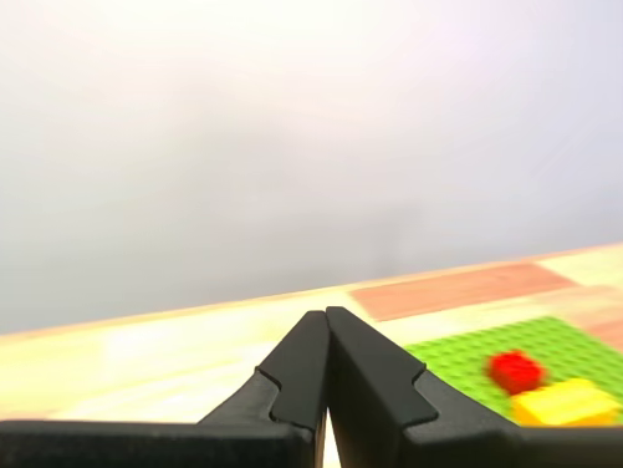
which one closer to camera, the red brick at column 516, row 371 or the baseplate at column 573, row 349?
red brick
